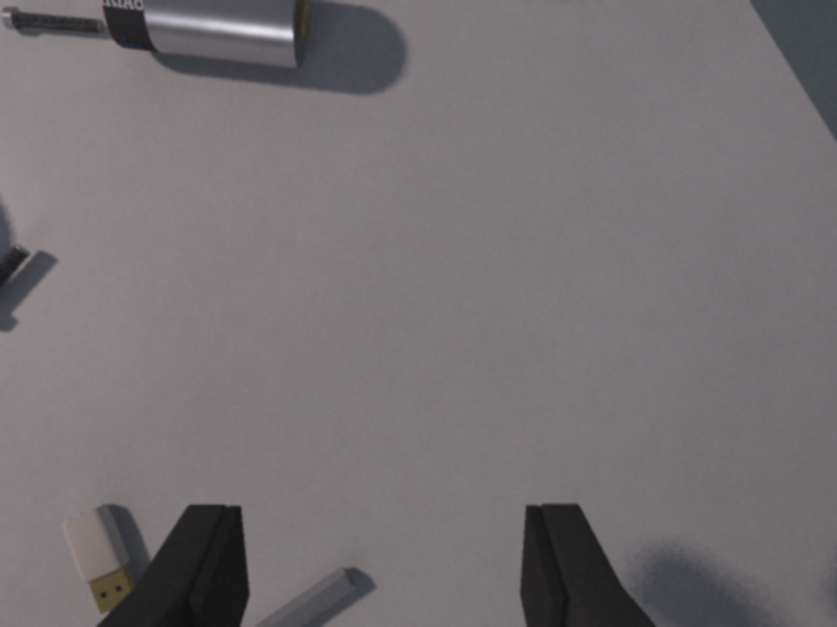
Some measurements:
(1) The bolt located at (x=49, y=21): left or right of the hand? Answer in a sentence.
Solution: Compared with the jaws, the bolt located at (x=49, y=21) is off to the left.
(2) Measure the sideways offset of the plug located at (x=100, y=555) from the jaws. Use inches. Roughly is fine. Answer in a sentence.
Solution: The off-center distance of the plug located at (x=100, y=555) from the gripper centerline is 4 inches to the left.
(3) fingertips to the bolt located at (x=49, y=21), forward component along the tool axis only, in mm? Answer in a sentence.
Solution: For the fingertips to be even with the bolt located at (x=49, y=21), the arm must advance 151 millimeters.
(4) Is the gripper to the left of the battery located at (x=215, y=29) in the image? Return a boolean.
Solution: false
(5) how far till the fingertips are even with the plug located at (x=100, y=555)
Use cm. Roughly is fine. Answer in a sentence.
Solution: The gripper's remaining advance to be level with the plug located at (x=100, y=555) is 8 centimeters.
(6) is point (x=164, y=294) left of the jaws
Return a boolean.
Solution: true
